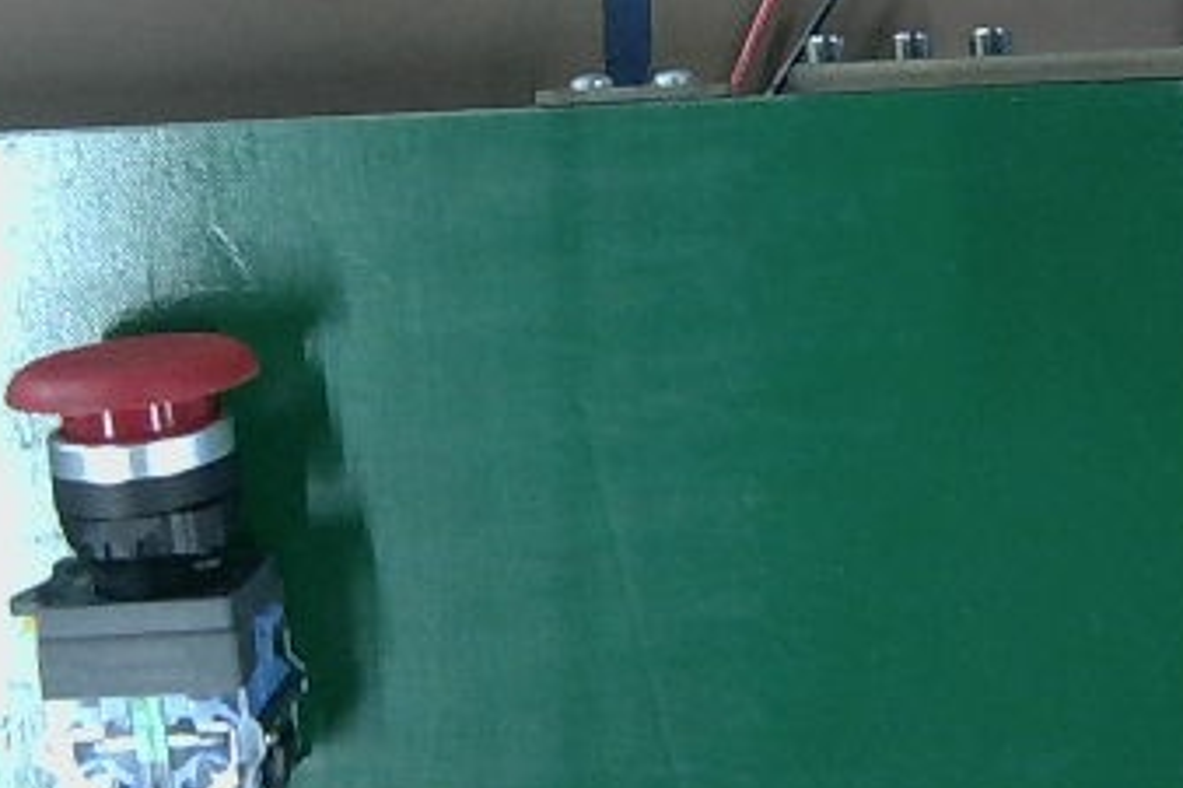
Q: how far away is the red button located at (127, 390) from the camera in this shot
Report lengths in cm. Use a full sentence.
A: The camera is separated from the red button located at (127, 390) by 27.0 centimeters.
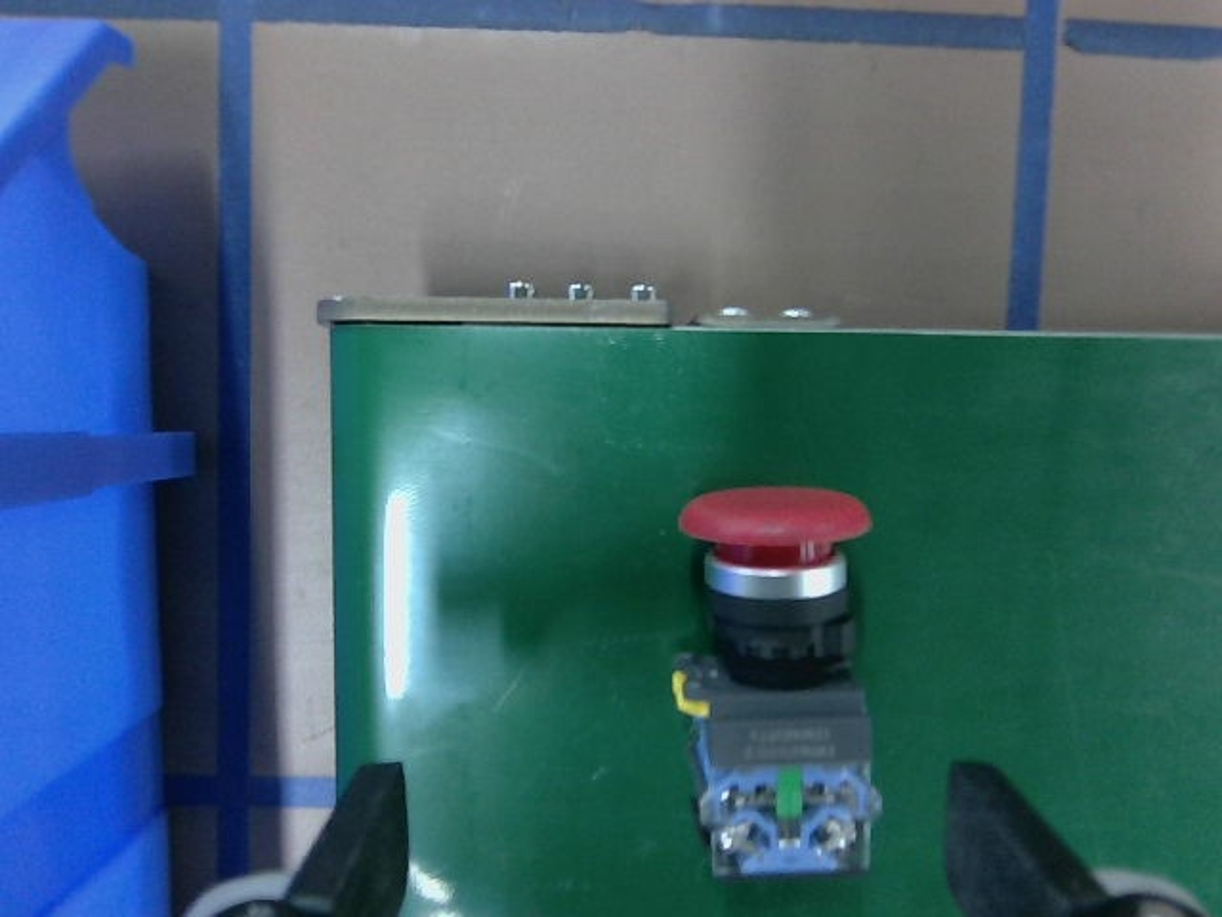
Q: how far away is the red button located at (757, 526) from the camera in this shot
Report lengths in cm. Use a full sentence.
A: The camera is separated from the red button located at (757, 526) by 19.5 centimeters.
